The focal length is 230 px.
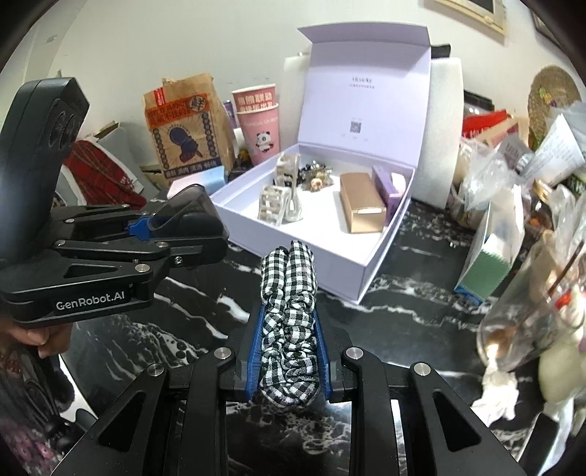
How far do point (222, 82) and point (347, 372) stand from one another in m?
0.827

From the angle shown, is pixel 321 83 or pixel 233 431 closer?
pixel 233 431

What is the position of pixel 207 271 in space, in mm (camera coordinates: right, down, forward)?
(-104, 27, 275)

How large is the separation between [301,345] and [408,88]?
14.86 inches

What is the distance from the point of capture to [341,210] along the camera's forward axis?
1.070 feet

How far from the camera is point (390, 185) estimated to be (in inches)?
10.65

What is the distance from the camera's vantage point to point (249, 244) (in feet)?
0.913

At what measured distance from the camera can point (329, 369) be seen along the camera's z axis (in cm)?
6.9

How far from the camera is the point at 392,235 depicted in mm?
274

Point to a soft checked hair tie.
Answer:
(289,311)

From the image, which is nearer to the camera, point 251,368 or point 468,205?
point 251,368

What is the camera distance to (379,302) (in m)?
0.218

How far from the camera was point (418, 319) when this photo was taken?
0.196 meters

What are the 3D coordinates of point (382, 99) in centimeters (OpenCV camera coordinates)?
(14.9, -24.1, 28.0)

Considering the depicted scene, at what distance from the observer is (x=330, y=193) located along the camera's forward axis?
0.360 meters

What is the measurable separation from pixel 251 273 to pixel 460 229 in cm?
31.7

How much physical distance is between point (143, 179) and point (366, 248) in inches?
41.84
